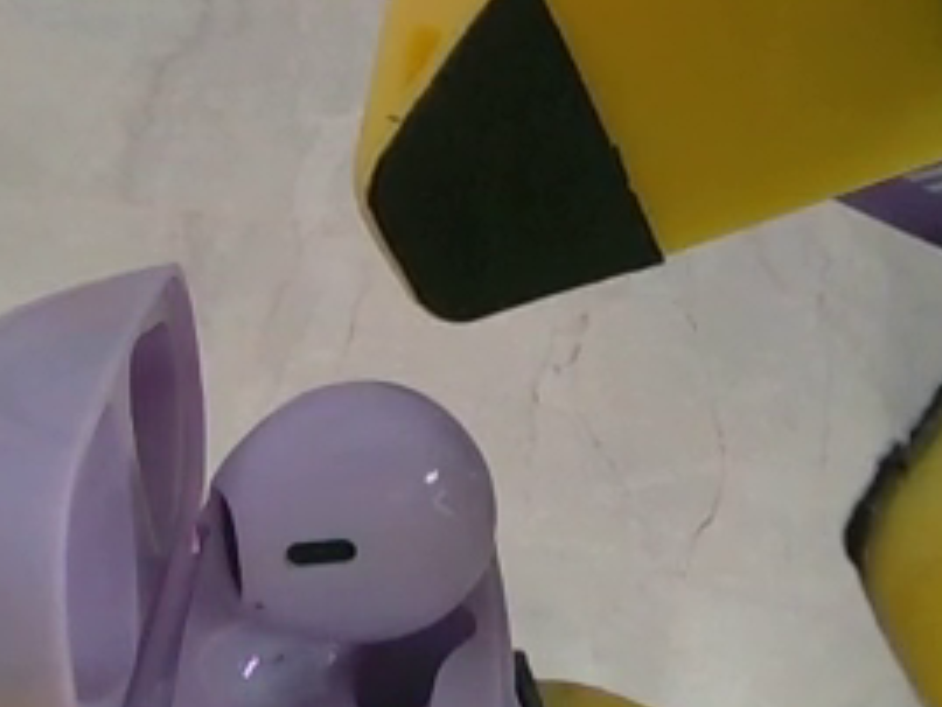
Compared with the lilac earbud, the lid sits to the left in the photo.
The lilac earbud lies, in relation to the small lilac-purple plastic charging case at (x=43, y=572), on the right side of it in the image.
